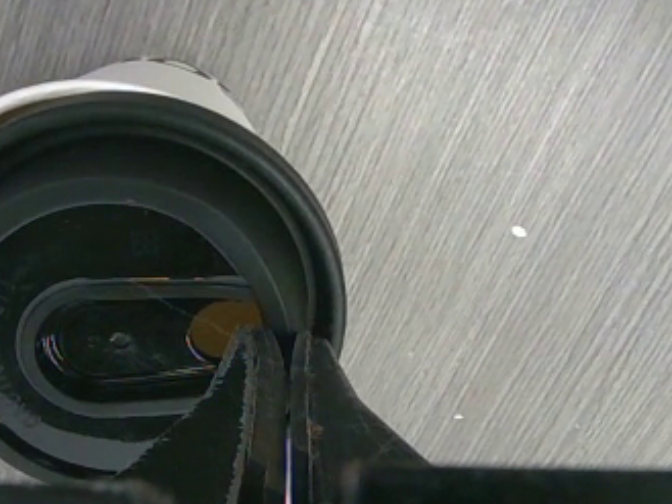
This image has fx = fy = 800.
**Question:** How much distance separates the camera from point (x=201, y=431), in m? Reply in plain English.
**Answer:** The camera sees point (x=201, y=431) at a depth of 0.094m.

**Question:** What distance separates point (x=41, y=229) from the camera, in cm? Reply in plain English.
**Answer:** Measured from the camera, point (x=41, y=229) is 14.3cm away.

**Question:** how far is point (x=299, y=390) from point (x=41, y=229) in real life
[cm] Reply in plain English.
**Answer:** From point (x=41, y=229) to point (x=299, y=390) it is 6.3cm.

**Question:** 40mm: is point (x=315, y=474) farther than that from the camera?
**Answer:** yes

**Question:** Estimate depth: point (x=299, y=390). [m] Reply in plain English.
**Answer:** The z-distance from the camera to point (x=299, y=390) is 0.110m.

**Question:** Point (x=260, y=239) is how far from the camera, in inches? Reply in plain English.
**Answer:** Looking through the camera, point (x=260, y=239) is about 5.7in away.

